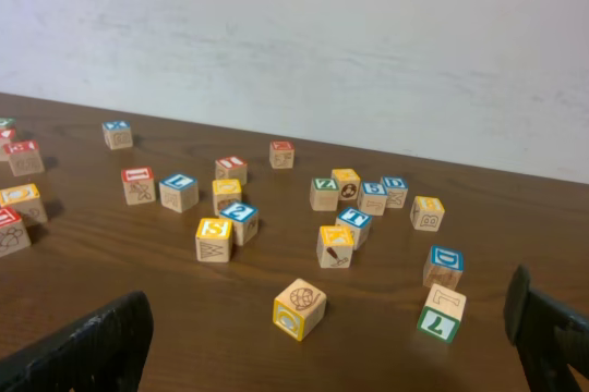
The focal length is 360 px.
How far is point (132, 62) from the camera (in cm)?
57.7
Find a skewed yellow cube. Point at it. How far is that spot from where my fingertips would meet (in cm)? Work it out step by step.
Where the fingertips would meet: at (326, 324), depth ~ 9.5 cm
Skewed yellow cube: at (225, 186), depth ~ 39.5 cm
Forward = object depth - fingertip depth = 39.5 - 9.5 = 30.0 cm
Right of the fingertips ~ -11.3 cm
Down from the fingertips ~ -4.3 cm
Total distance = sqrt(forward**2 + right**2 + down**2) = sqrt(30.0**2 + (-11.3)**2 + (-4.3)**2) = 32.3 cm
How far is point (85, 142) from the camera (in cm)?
50.7
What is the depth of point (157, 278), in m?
0.311
